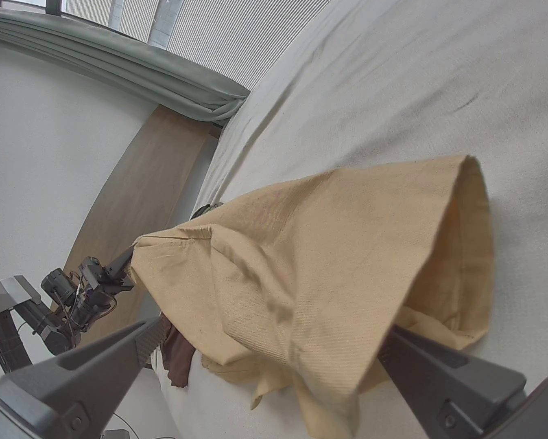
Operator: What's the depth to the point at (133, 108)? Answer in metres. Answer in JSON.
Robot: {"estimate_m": 1.096}
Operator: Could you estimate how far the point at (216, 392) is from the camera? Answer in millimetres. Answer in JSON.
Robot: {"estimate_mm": 254}
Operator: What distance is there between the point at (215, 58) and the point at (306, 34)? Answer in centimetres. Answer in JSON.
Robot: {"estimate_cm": 63.7}
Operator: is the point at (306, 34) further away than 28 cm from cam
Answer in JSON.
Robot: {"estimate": true}
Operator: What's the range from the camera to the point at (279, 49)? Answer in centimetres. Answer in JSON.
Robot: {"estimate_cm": 96.8}
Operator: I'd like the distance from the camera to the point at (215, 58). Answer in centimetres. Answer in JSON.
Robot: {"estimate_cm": 103.4}
